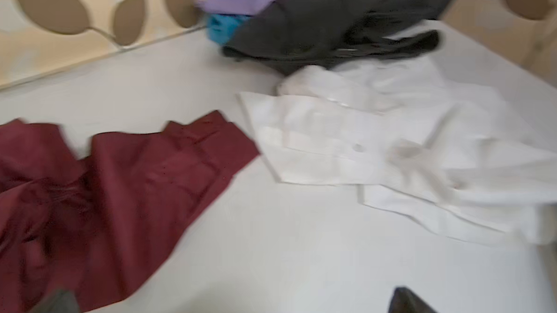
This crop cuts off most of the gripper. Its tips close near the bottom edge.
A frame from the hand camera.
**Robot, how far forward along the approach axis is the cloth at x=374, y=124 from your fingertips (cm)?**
33.0

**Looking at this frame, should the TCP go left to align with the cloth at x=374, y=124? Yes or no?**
No.

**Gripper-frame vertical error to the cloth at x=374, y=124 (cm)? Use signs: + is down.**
10.8

